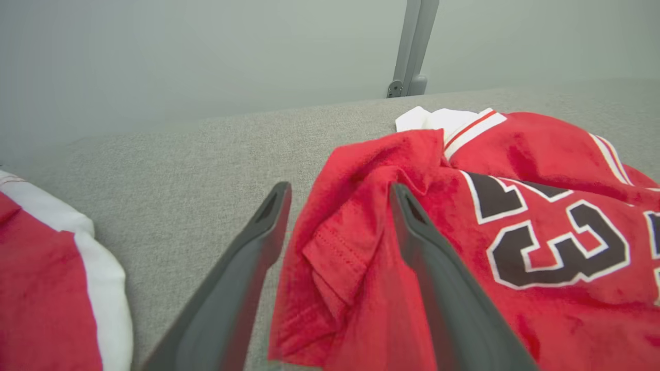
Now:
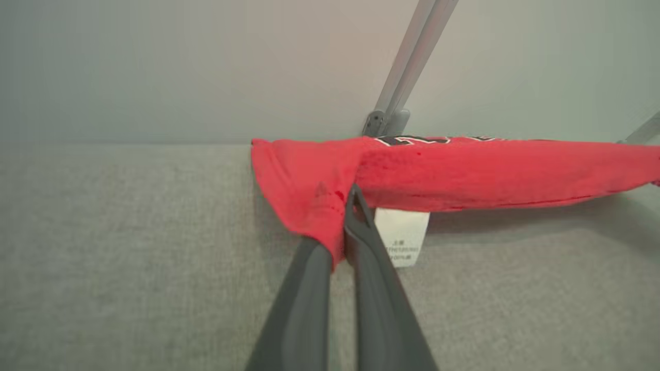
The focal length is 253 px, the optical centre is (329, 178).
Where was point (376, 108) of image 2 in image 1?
[394, 78]
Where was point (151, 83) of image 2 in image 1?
[223, 92]
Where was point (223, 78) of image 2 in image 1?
[271, 79]
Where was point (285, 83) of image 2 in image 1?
[316, 74]
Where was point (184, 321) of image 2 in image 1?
[268, 172]
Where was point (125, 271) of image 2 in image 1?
[239, 159]
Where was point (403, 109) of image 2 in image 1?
[419, 76]
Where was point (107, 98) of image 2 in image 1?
[197, 108]
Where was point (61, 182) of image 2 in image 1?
[201, 133]
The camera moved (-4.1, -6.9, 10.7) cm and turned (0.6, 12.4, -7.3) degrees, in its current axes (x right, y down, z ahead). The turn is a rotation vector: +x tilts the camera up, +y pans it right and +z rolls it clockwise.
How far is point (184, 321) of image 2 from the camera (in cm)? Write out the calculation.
Match in image 1: (268, 172)
Lens distortion: small
With the camera's turn undone = (268, 172) rotated by (-0.6, -12.4, 7.3) degrees = (207, 162)
Shift in y = 162 - 321 = -159 px
Pixels from centre = 162 - 178 = -16 px
Depth = (focal length * move down - pixels from centre * move ahead) / shift = (253 * (-6.9) - (-16) * 10.7) / (-159) = (-1745.7 - (-171.2)) / (-159) = -1574.5 / (-159) = 9.9 cm
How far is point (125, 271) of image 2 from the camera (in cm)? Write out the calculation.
Match in image 1: (239, 159)
Lens distortion: small
With the camera's turn undone = (239, 159) rotated by (-0.6, -12.4, 7.3) degrees = (175, 143)
Shift in y = 143 - 271 = -128 px
Pixels from centre = 143 - 178 = -35 px
Depth = (focal length * move down - pixels from centre * move ahead) / shift = (253 * (-6.9) - (-35) * 10.7) / (-128) = (-1745.7 - (-374.5)) / (-128) = -1371.2 / (-128) = 10.7 cm
